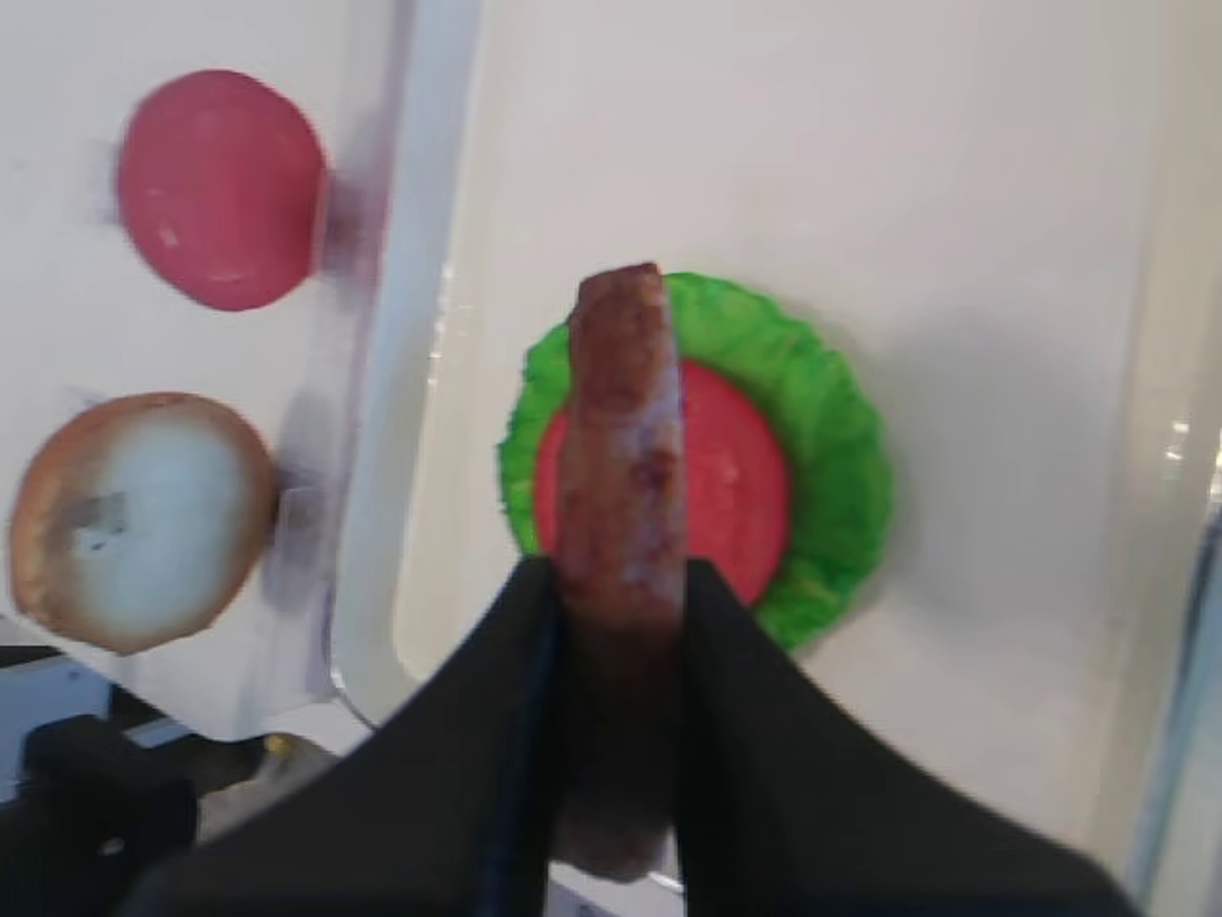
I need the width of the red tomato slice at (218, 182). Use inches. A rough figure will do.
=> Edge to edge, the red tomato slice at (218, 182) spans 3 in.
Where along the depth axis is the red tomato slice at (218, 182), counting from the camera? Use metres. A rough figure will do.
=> The depth of the red tomato slice at (218, 182) is 0.31 m.
